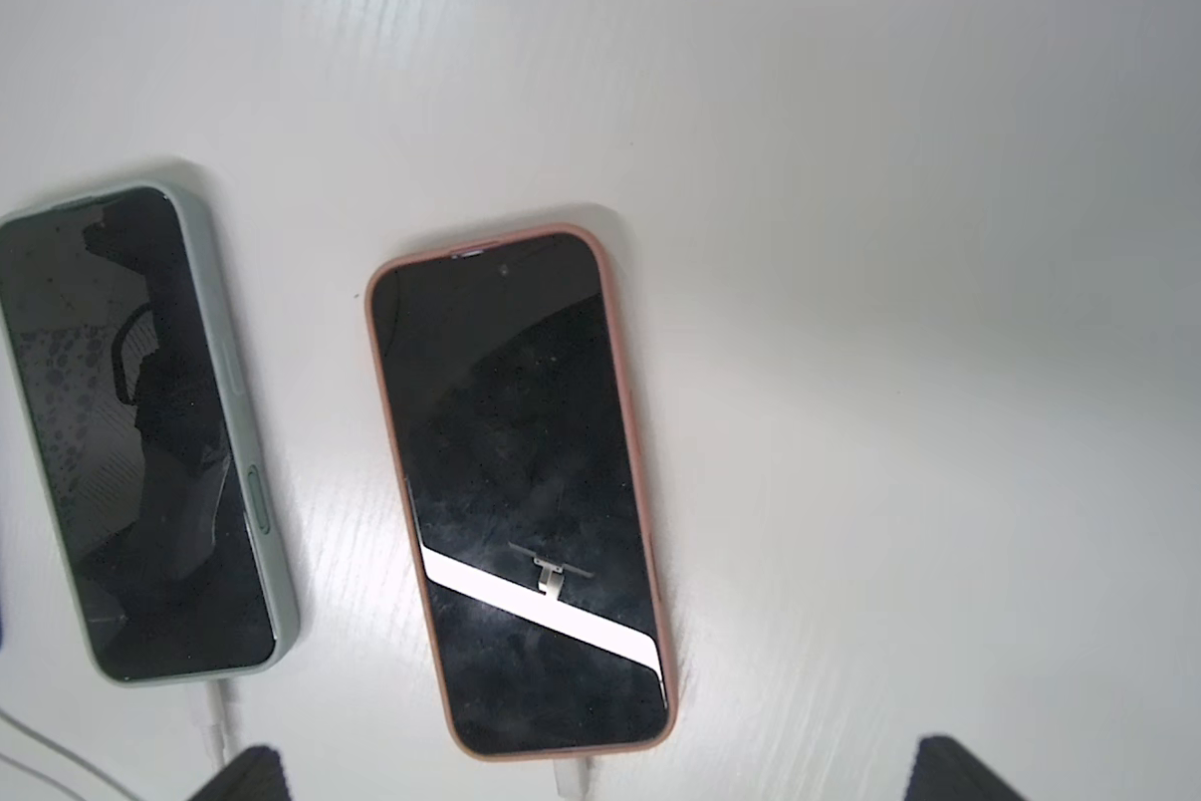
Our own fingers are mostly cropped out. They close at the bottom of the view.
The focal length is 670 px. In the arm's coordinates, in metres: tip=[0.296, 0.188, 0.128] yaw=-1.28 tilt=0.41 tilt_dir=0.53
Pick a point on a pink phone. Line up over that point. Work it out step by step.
Pink phone: pixel (519, 489)
Where the gripper would land: (633, 560)
Error right in the image ~ -0.035 m
Error up in the image ~ 0.019 m
Image right, in the arm's axes = (cos(yaw), sin(yaw)) = (cos(-1.28), sin(-1.28)) = (0.287, -0.958)
Image up, in the arm's axes = (-sin(yaw), cos(yaw)) = (0.958, 0.287)
Move = error right * image right + error up * image up = -0.035 * (0.287, -0.958) + 0.019 * (0.958, 0.287) = (0.008, 0.039) m
New position = tip + move = (0.296, 0.188) + (0.008, 0.039) = (0.304, 0.227) m
Distance to move = sqrt(0.008**2 + 0.039**2) = 0.040 m
Lined up to begin with (within 0.02 m)? 0.040 >= 0.02, so no
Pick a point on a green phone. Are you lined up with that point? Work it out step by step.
Green phone: pixel (140, 434)
Where the gripper would land: (633, 560)
Error right in the image ~ -0.160 m
Error up in the image ~ 0.031 m
Image right, in the arm's axes = (cos(yaw), sin(yaw)) = (cos(-1.28), sin(-1.28)) = (0.287, -0.958)
Image up, in the arm's axes = (-sin(yaw), cos(yaw)) = (0.958, 0.287)
Move = error right * image right + error up * image up = -0.160 * (0.287, -0.958) + 0.031 * (0.958, 0.287) = (-0.016, 0.162) m
New position = tip + move = (0.296, 0.188) + (-0.016, 0.162) = (0.280, 0.350) m
Distance to move = sqrt((-0.016)**2 + 0.162**2) = 0.163 m
Lined up (within 0.02 m)? 0.163 >= 0.02, so no
